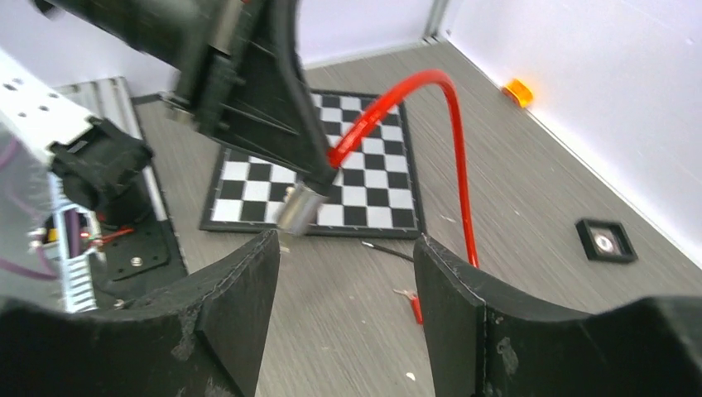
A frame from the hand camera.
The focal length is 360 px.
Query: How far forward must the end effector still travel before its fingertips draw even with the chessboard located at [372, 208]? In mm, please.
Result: 243 mm.
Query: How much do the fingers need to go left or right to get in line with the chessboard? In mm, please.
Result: Right: 30 mm.
